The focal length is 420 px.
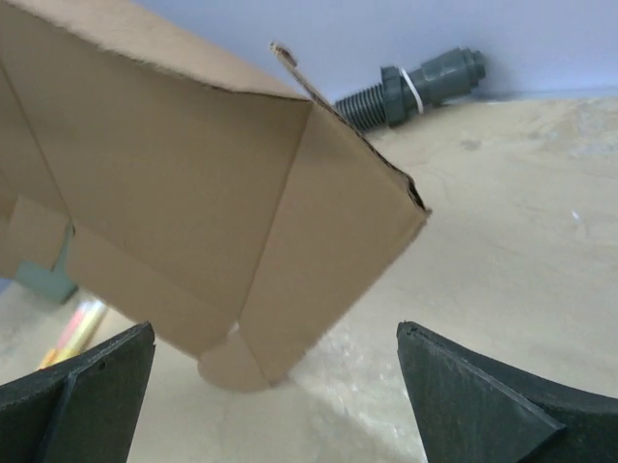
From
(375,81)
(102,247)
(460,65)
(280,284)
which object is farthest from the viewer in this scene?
(375,81)

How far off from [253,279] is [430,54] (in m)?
0.39

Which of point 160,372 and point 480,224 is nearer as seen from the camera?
point 480,224

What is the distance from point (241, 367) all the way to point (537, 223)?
264 mm

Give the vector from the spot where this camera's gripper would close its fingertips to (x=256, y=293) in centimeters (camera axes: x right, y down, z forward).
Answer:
(-2.4, 1.4, 13.2)

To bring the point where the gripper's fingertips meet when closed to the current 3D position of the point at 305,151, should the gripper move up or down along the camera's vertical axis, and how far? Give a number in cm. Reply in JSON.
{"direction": "up", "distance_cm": 6.1}

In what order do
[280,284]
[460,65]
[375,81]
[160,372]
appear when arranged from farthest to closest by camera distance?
[375,81]
[460,65]
[160,372]
[280,284]

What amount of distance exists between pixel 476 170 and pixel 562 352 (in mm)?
192

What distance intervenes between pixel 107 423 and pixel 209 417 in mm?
272

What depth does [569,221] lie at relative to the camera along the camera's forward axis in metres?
0.33

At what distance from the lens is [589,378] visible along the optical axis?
0.822ft

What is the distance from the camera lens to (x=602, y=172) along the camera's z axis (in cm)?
34.3

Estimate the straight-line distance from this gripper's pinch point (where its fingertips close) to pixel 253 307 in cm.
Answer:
15.1

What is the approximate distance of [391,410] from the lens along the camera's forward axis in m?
0.29

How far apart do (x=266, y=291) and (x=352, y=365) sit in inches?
4.07

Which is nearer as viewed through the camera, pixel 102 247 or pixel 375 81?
pixel 102 247

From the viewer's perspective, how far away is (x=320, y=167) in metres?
0.17

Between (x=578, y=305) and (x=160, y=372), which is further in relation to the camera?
(x=160, y=372)

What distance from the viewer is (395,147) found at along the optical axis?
0.49m

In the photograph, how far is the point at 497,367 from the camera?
9.5 cm

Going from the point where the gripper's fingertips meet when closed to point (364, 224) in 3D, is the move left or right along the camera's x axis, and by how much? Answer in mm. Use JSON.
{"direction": "right", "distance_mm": 34}

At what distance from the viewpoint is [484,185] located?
389mm

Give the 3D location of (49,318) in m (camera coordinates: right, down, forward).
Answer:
(-0.381, 0.128, 0.586)

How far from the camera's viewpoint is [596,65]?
1.370 feet

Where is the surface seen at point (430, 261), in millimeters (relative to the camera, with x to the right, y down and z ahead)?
(101, 26, 358)

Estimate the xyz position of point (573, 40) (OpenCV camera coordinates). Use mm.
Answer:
(251, -181, 414)

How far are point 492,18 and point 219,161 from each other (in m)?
0.38
